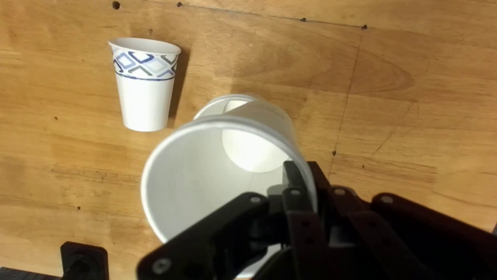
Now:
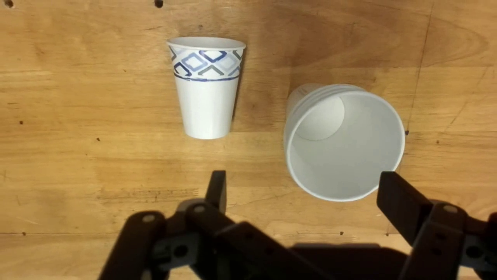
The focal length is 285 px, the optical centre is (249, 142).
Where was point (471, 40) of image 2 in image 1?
[397, 75]
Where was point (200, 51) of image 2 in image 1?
[129, 52]
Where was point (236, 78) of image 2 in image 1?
[168, 80]
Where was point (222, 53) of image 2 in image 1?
[149, 56]
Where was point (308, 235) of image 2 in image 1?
hidden
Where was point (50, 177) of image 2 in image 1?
[12, 145]
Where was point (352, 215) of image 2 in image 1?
hidden
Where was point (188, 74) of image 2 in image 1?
[121, 70]
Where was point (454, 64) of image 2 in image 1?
[381, 95]
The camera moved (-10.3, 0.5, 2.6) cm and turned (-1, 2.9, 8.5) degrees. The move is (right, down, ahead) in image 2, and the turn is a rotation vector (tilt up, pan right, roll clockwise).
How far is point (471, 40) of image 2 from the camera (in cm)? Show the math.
Same point in image 1: (397, 75)
Lens distortion: small
With the camera's turn undone = (397, 75) rotated by (1, -2.9, -8.5) degrees = (368, 52)
Disparity in x = 368 - 471 = -103 px
Pixels from centre = 368 - 249 = 119 px
Depth = (focal length * move right - pixels from centre * move ahead) / disparity = (285 * (-10.3) - 119 * 2.6) / (-103) = (-2935.5 - 309.4) / (-103) = -3244.9 / (-103) = 31.5 cm
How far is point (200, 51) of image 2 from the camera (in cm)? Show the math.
Same point in image 1: (129, 52)
Lens distortion: small
With the camera's turn undone = (129, 52) rotated by (1, -2.9, -8.5) degrees = (98, 65)
Disparity in x = 98 - 200 = -102 px
Pixels from centre = 98 - 249 = -151 px
Depth = (focal length * move right - pixels from centre * move ahead) / disparity = (285 * (-10.3) - (-151) * 2.6) / (-102) = (-2935.5 - (-392.6)) / (-102) = -2542.9 / (-102) = 24.9 cm
